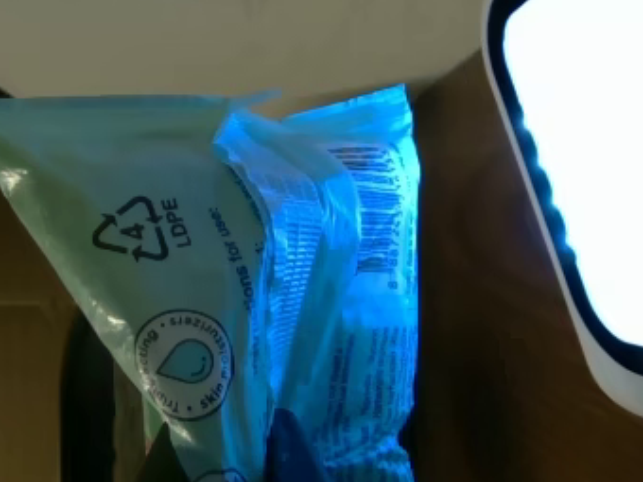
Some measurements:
Comparing how far the spot at column 87, row 34 and the spot at column 549, row 59 are from the camera, the nearer is the spot at column 549, row 59.
The distance from the camera to the spot at column 218, row 418 is 7.6 cm.
Looking through the camera, the spot at column 114, row 465 is about 45.5 cm away.
Taking the spot at column 182, row 210 as the reference, the spot at column 545, row 395 is farther away by 22.1 cm.
From the lens, the spot at column 167, row 176 is about 8.5 cm away.
The distance from the spot at column 549, row 59 to the spot at column 218, row 418 is 10.0 cm.
